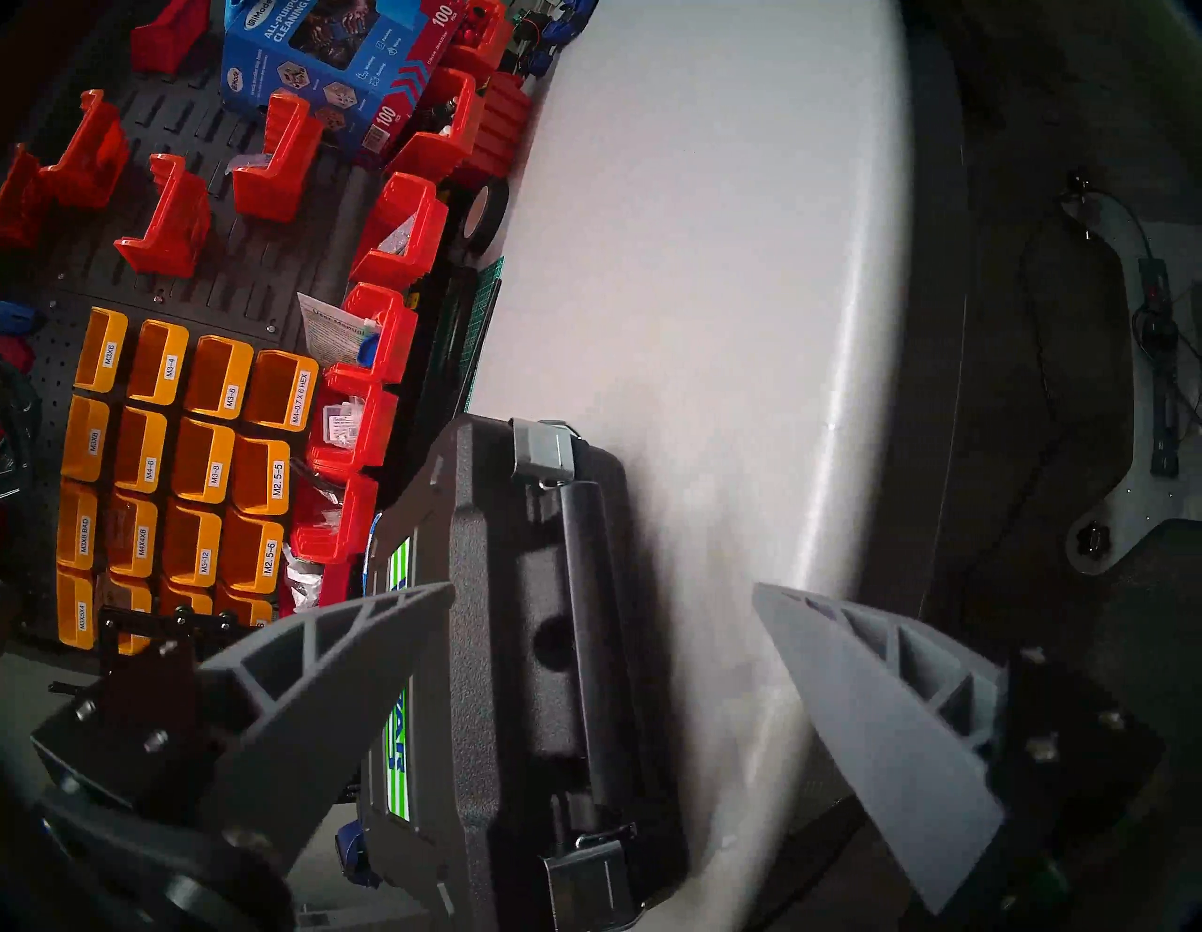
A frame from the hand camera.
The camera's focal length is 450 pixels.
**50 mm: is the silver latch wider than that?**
no

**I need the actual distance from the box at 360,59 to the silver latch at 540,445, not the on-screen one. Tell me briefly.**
Somewhere around 525 mm.

